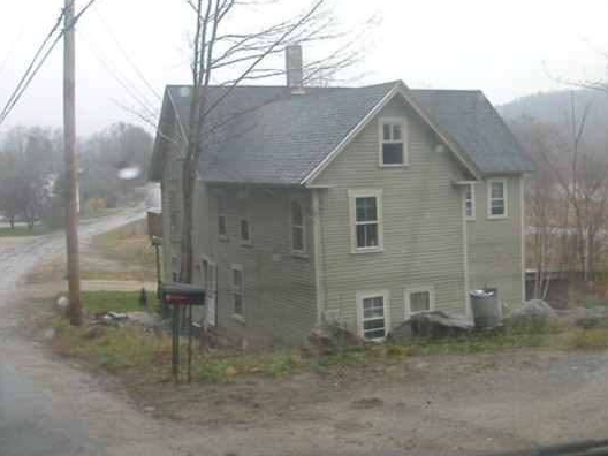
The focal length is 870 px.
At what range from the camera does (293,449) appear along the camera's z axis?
20.1 feet

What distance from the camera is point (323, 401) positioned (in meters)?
7.71

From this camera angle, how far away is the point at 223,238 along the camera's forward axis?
20.5 meters

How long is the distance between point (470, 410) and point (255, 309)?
12217 millimetres

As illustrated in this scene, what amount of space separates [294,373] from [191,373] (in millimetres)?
1068

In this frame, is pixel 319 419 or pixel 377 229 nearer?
pixel 319 419

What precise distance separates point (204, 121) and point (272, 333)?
15.3 ft

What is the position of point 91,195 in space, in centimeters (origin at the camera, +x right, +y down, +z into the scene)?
(-494, -76, 2037)

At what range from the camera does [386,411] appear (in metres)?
7.17

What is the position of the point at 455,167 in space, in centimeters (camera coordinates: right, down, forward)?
(347, -138, 1981)

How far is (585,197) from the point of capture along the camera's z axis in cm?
2143

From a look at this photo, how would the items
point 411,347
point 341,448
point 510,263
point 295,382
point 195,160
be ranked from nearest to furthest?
point 341,448
point 295,382
point 411,347
point 195,160
point 510,263

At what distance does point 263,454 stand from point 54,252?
20619 mm

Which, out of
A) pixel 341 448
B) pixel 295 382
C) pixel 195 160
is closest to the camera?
pixel 341 448

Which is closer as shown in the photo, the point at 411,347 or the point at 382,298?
the point at 411,347

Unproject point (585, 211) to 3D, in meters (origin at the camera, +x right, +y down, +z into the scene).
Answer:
(7.09, -0.42, 21.70)

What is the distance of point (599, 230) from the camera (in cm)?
2145

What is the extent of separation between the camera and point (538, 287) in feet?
69.6

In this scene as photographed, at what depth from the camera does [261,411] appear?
740 cm

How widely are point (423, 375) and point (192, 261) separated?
11427 mm

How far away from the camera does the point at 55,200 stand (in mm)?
25376

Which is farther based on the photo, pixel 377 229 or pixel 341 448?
pixel 377 229

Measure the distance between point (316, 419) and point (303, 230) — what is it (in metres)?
11.0
